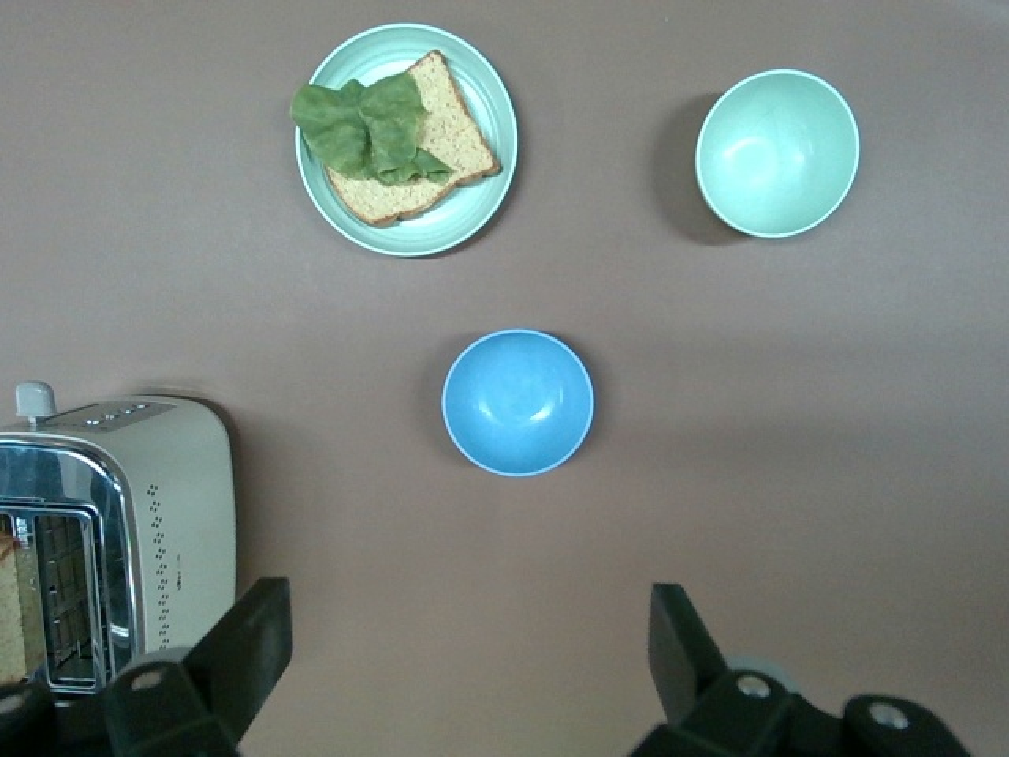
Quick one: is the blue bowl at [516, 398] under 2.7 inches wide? no
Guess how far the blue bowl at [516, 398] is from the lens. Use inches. The estimated depth of the blue bowl at [516, 398] from the camera is 23.5 inches.
